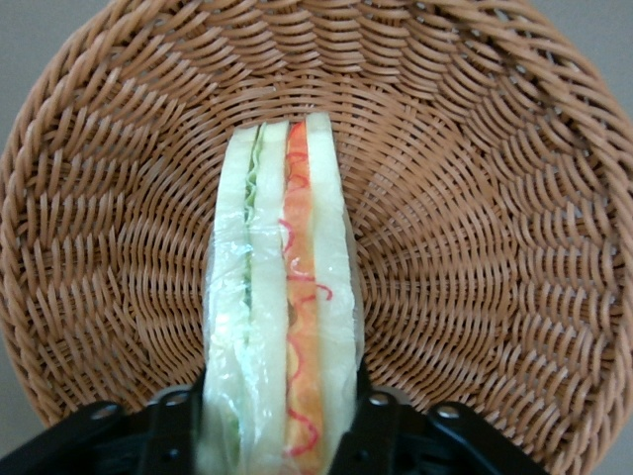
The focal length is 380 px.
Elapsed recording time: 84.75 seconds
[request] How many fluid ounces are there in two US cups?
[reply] 16 fluid ounces
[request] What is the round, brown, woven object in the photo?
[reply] A wicker basket
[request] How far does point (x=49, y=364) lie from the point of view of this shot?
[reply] roughly 195mm
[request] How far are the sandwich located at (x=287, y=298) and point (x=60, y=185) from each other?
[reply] roughly 135mm
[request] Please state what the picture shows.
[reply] The picture shows a plastic-wrapped sandwich held between black gripper jaws above a brown woven basket.
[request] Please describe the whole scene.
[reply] A layered sandwich in clear plastic wrapping, with white, green and orange layers and decorative red squiggles, is held between two black gripper jaws. Behind it is a round brown wicker basket, which rests on a plain grey surface.
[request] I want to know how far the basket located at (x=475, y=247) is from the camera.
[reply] roughly 198mm
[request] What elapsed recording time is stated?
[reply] 84.75 seconds
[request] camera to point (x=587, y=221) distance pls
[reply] roughly 160mm
